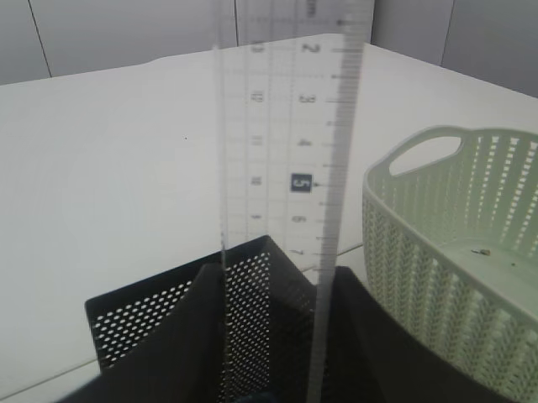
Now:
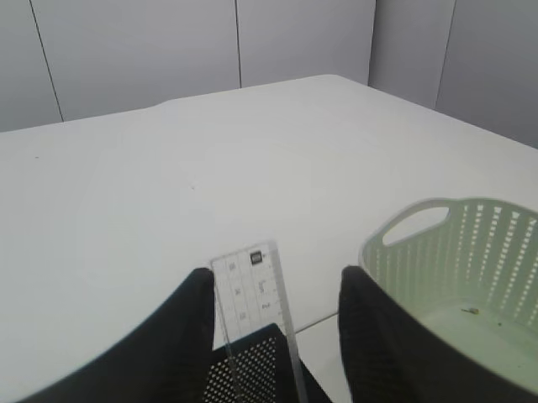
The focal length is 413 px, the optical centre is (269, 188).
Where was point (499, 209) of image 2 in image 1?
[516, 140]
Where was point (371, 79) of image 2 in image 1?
[374, 38]
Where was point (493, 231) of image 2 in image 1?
[509, 165]
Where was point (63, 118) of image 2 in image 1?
[51, 74]
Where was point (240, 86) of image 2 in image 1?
[237, 43]
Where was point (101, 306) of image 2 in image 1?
[87, 251]
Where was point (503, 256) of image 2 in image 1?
[518, 192]
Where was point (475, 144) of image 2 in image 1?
[484, 94]
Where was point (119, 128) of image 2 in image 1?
[109, 82]
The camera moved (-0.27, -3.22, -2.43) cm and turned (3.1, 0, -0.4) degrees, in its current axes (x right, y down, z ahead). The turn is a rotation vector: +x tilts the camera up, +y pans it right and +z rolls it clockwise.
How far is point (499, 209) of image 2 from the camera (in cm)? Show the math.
Match in image 1: (516, 140)
Lens distortion: small
Without the rotation = (516, 140) rotated by (-3.1, 0, 0.4) degrees = (515, 164)
Shift in y = 164 − 209 = -45 px
Pixels from centre = 164 − 188 = -24 px
Depth = (focal length × move down − pixels from centre × move ahead) / shift = (413 × (-3.22) − (-24) × (-2.43)) / (-45) = (-1329.86 − 58.32) / (-45) = -1388.18 / (-45) = 30.8 cm
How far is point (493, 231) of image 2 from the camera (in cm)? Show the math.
Match in image 1: (509, 165)
Lens distortion: small
Without the rotation = (509, 165) rotated by (-3.1, 0, 0.4) degrees = (509, 189)
Shift in y = 189 − 231 = -42 px
Pixels from centre = 189 − 188 = 1 px
Depth = (focal length × move down − pixels from centre × move ahead) / shift = (413 × (-3.22) − 1 × (-2.43)) / (-42) = (-1329.86 − (-2.43)) / (-42) = -1327.43 / (-42) = 31.6 cm
